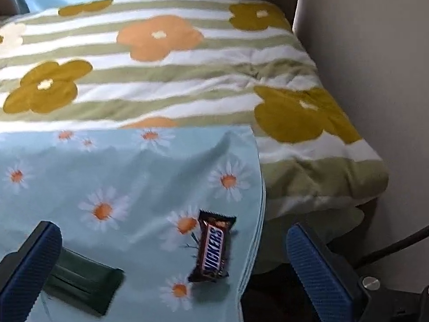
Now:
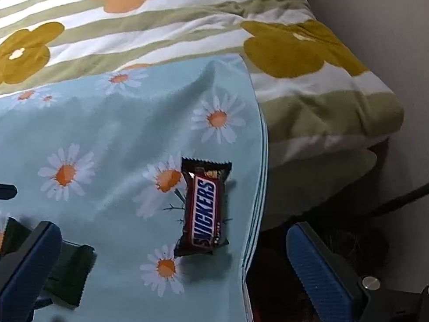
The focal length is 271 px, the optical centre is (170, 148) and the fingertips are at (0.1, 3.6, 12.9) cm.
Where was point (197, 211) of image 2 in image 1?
[208, 250]
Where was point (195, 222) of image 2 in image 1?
[205, 258]
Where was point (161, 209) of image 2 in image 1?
[180, 246]
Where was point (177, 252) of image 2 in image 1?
[190, 279]
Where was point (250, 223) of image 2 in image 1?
[247, 262]
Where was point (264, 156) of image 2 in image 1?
[262, 213]
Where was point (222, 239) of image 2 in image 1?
[224, 272]
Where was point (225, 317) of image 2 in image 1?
out of view
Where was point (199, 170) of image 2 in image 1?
[211, 220]
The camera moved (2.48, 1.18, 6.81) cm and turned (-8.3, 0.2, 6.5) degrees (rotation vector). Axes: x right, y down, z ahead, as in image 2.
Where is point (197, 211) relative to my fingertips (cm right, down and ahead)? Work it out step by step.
In image 1: (208, 250)
Lens distortion: too large to triangulate
Depth by eye ≈ 19.1 cm
Right of the camera = (x − centre x) × depth ÷ focal length = (197 − 170) × 19.1 ÷ 271 = 1.9 cm
Down from the camera = (y − centre y) × depth ÷ focal length = (211 − 148) × 19.1 ÷ 271 = 4.4 cm
From the fingertips = (right, down, depth) − fingertips = (1.9, 4.4, 19.1) − (0.1, 3.6, 12.9) = (1.8, 0.8, 6.2) cm
Between the fingers? no
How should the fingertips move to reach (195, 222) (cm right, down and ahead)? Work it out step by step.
In image 1: (205, 258)
Lens distortion: too large to triangulate
Depth by eye ≈ 18.7 cm
Right of the camera ≈ 1.7 cm
Down from the camera ≈ 5.3 cm
From the fingertips = (right, down, depth) − fingertips = (1.7, 5.3, 18.7) − (0.1, 3.6, 12.9) = (1.6, 1.7, 5.8) cm
Between the fingers? no
